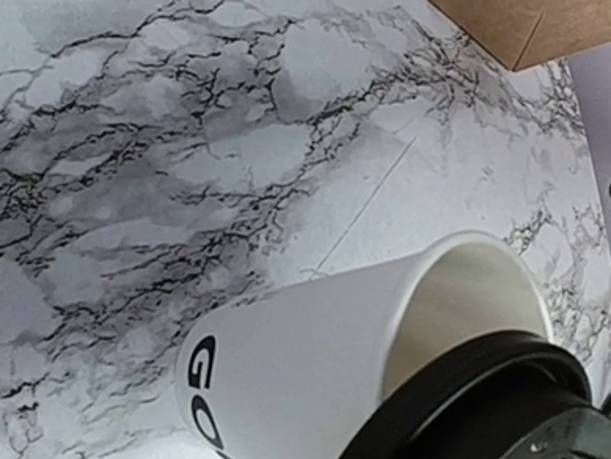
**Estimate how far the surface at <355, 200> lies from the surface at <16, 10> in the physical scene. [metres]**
0.17 meters.

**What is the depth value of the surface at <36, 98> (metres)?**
0.16 meters.

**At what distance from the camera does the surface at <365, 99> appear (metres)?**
0.27 meters.

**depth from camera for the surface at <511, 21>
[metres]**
0.34 meters.

